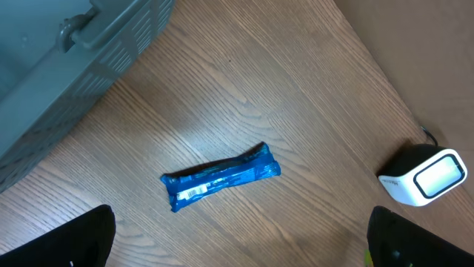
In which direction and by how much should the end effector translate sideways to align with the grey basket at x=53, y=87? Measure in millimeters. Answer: 125mm to the left
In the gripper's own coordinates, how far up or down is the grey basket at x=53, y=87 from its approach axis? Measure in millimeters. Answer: 29mm up
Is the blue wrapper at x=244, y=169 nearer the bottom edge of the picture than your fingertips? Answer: no
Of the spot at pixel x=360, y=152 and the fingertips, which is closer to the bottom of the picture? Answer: the fingertips
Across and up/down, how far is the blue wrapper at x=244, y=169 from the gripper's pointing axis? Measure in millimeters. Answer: 11mm to the right; 156mm down
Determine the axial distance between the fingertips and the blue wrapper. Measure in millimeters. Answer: 262mm
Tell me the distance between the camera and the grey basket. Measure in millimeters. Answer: 162mm
